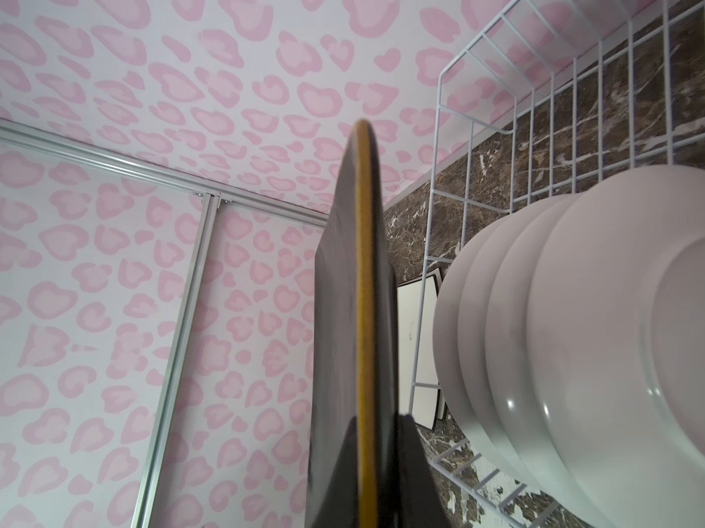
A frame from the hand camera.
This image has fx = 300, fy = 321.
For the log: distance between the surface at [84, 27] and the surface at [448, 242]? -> 599 mm
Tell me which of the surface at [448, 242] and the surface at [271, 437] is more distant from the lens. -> the surface at [271, 437]
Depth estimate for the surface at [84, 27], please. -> 441 mm
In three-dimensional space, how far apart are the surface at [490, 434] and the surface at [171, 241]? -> 789 mm
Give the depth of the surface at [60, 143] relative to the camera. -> 679 mm
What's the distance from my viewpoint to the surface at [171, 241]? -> 752 mm
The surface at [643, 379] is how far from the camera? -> 123 mm
